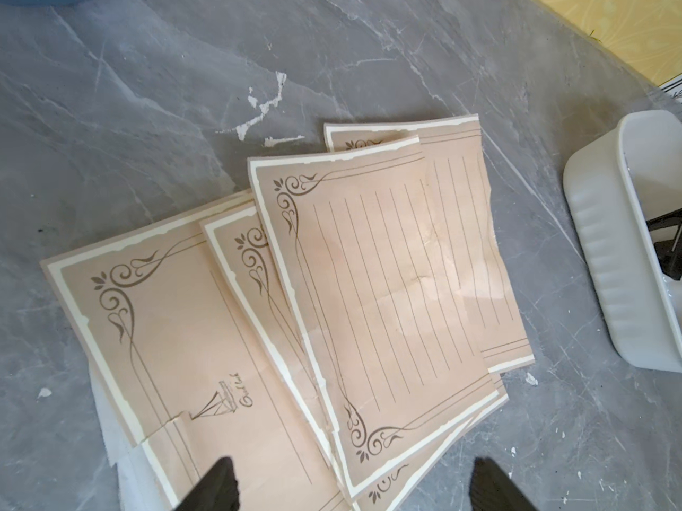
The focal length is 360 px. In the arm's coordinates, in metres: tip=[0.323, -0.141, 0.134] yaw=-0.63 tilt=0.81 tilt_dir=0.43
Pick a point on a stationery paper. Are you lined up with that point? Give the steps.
Stationery paper: pixel (405, 382)
Spot straight below the gripper: (255, 418)
Error right in the picture ≈ 0.091 m
Error up in the picture ≈ 0.016 m
Picture right, in the arm's axes = (cos(yaw), sin(yaw)) = (cos(-0.63), sin(-0.63)) = (0.808, -0.589)
Picture up, in the arm's axes = (-sin(yaw), cos(yaw)) = (0.589, 0.808)
Move = error right × picture right + error up × picture up = 0.091 × (0.808, -0.589) + 0.016 × (0.589, 0.808) = (0.083, -0.041) m
Goal = tip + move = (0.323, -0.141) + (0.083, -0.041) = (0.406, -0.182) m
Distance to move = √(0.083² + (-0.041)²) = 0.093 m
Lined up (within 0.02 m)? 0.093 ≥ 0.02, so no
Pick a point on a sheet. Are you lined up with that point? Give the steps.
Sheet: pixel (200, 395)
Spot straight below the gripper: (255, 418)
Error right in the picture ≈ -0.029 m
Error up in the picture ≈ 0.012 m
Picture right, in the arm's axes = (cos(yaw), sin(yaw)) = (cos(-0.63), sin(-0.63)) = (0.808, -0.589)
Picture up, in the arm's axes = (-sin(yaw), cos(yaw)) = (0.589, 0.808)
Move = error right × picture right + error up × picture up = -0.029 × (0.808, -0.589) + 0.012 × (0.589, 0.808) = (-0.016, 0.027) m
Goal = tip + move = (0.323, -0.141) + (-0.016, 0.027) = (0.307, -0.114) m
Distance to move = √((-0.016)² + 0.027²) = 0.031 m
Lined up (within 0.02 m)? 0.031 ≥ 0.02, so no
